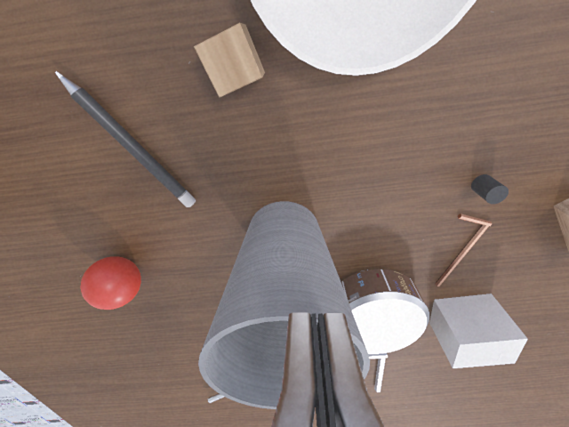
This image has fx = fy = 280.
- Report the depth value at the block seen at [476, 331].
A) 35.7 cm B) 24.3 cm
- B)
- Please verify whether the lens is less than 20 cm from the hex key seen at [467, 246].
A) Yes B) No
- B)
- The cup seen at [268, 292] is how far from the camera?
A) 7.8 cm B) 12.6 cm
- B)
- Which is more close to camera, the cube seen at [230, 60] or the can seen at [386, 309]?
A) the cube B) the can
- A)
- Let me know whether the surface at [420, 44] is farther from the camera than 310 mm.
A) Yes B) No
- B)
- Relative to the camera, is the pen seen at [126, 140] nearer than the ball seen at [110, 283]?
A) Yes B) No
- A)
